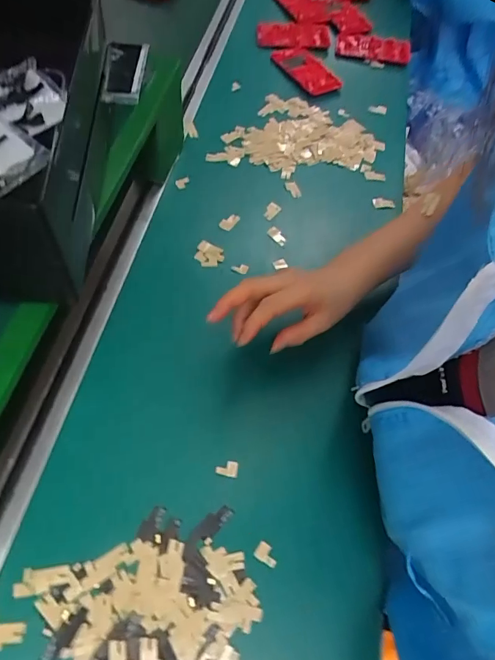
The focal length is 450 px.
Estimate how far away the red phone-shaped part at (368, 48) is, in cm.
76.2
